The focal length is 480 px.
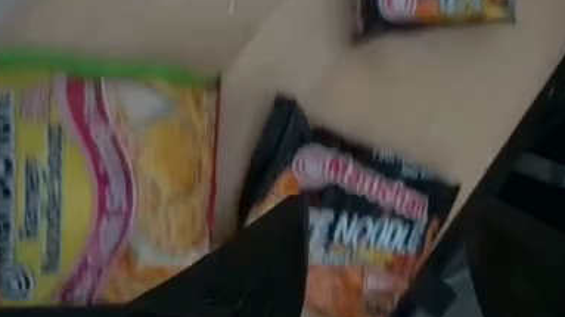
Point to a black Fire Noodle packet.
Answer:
[360,235]

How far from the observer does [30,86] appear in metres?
0.233

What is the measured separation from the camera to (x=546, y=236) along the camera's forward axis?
7.7cm

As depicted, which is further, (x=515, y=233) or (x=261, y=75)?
(x=261, y=75)

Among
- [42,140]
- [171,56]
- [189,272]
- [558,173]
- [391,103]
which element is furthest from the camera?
[558,173]

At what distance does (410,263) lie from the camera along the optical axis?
317 millimetres

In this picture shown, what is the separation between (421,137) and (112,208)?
0.202 metres

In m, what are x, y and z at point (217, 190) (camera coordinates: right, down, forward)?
(-0.038, 0.019, 0.300)

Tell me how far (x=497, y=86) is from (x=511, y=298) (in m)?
0.295

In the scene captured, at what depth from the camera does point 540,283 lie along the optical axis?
6.8 cm

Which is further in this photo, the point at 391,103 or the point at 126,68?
the point at 391,103

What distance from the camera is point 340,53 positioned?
0.980ft

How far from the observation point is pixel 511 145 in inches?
13.76

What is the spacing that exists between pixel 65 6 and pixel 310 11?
0.131 m

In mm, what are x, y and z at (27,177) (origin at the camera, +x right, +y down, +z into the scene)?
(-114, 8, 234)

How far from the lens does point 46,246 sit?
0.785ft

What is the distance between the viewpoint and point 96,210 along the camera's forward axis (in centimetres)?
24.3

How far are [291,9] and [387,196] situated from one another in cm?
13.0
